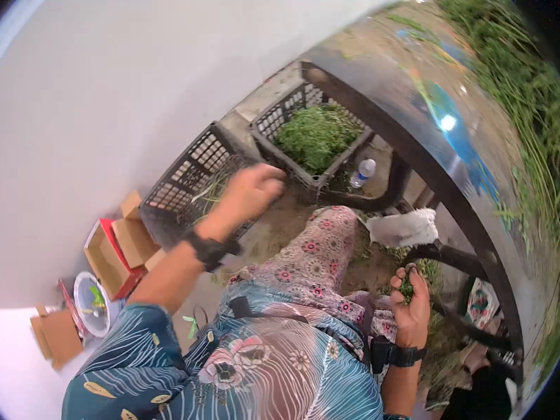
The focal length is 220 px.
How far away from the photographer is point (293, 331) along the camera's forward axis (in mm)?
238

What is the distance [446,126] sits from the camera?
7.56 inches

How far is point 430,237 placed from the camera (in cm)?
44.7

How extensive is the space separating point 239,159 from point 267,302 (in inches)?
32.31

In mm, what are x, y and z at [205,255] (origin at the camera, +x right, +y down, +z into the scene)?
(-105, 65, 289)

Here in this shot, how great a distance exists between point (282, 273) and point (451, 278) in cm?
102.2

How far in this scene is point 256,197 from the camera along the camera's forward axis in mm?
310

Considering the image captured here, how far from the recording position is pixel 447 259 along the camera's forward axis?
0.431m

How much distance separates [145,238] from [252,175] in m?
0.876

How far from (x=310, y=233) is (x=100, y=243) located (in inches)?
41.60

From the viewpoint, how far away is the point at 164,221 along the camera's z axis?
2.895ft

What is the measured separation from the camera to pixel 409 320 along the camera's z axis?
0.274m

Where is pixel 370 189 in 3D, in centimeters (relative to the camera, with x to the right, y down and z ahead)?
(42.3, -9.7, 93.7)

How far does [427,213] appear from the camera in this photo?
0.460 metres

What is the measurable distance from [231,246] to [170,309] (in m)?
0.136

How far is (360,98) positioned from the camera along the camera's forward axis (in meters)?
0.216

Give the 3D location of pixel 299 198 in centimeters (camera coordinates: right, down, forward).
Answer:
(8.8, -5.0, 97.6)
